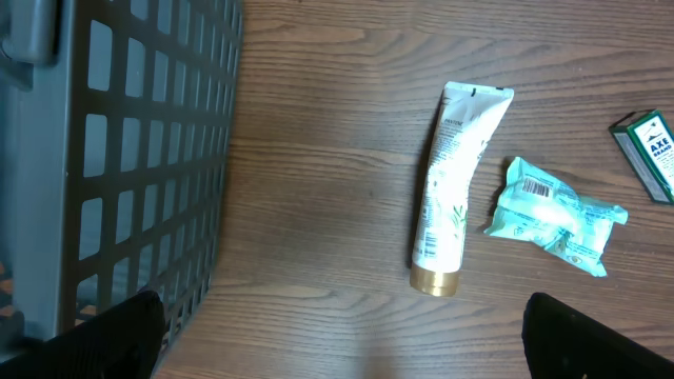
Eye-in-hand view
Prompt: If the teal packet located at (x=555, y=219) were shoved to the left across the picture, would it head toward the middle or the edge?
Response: the middle

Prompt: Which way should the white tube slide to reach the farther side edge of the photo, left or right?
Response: left

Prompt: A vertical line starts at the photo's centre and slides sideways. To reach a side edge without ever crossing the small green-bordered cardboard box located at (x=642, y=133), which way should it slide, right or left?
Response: left

